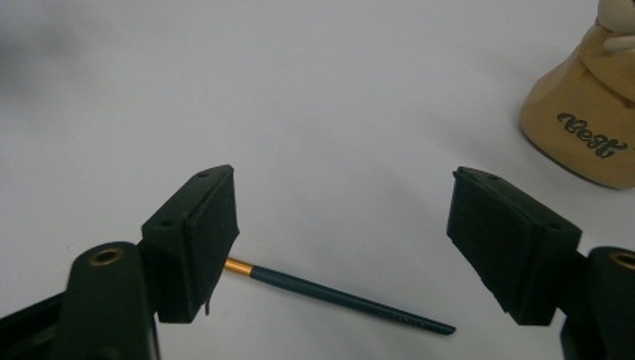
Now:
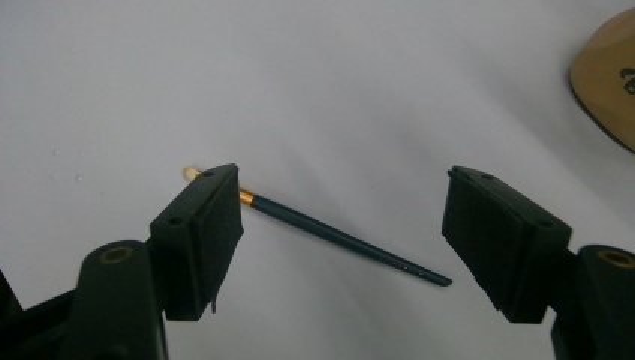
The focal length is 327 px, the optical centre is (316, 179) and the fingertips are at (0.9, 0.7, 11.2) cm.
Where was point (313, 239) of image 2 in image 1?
[312, 302]
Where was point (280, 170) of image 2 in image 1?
[277, 239]
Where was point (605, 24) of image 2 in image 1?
[537, 83]
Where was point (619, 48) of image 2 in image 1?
[549, 99]
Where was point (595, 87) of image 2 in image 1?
[543, 133]
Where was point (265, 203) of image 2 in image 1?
[264, 272]
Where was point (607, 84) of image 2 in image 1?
[551, 129]
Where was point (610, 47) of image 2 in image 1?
[543, 99]
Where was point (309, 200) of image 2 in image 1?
[306, 265]
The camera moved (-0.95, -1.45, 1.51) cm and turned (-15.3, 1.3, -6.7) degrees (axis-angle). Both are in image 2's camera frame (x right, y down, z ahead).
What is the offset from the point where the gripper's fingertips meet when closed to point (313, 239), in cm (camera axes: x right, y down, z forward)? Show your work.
Same point in image 1: (312, 302)
Lens distortion: small
With the camera's turn undone = (312, 302) rotated by (15.3, -1.3, 6.7) degrees = (296, 208)
Disparity in y = 208 - 239 = -31 px
Pixels from centre = 208 - 179 = 29 px
Depth = (focal length * move down - pixels from centre * move ahead) / disparity = (327 * (-1.45) - 29 * 1.51) / (-31) = (-474.15 - 43.79) / (-31) = -517.94 / (-31) = 16.7 cm
Right of the camera = (x - centre x) * depth / focal length = (313 - 316) * 16.7 / 327 = -0.2 cm
Down from the camera = (y - centre y) * depth / focal length = (239 - 179) * 16.7 / 327 = 3.1 cm
From the fingertips = (right, down, depth) - fingertips = (-0.2, 3.1, 16.7) - (0.9, 0.7, 11.2) = (-1.1, 2.4, 5.5) cm
Would closing now pinch that exact spot? no
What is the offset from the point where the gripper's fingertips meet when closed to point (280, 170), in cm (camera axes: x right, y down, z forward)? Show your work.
Same point in image 1: (277, 239)
Lens distortion: small
With the camera's turn undone = (277, 239) rotated by (15.3, -1.3, 6.7) degrees = (268, 146)
Disparity in y = 146 - 170 = -24 px
Pixels from centre = 146 - 179 = -33 px
Depth = (focal length * move down - pixels from centre * move ahead) / disparity = (327 * (-1.45) - (-33) * 1.51) / (-24) = (-474.15 - (-49.83)) / (-24) = -424.32 / (-24) = 17.7 cm
Right of the camera = (x - centre x) * depth / focal length = (280 - 316) * 17.7 / 327 = -1.9 cm
Down from the camera = (y - centre y) * depth / focal length = (170 - 179) * 17.7 / 327 = -0.5 cm
From the fingertips = (right, down, depth) - fingertips = (-1.9, -0.5, 17.7) - (0.9, 0.7, 11.2) = (-2.8, -1.2, 6.5) cm
Would closing now pinch that exact spot? no
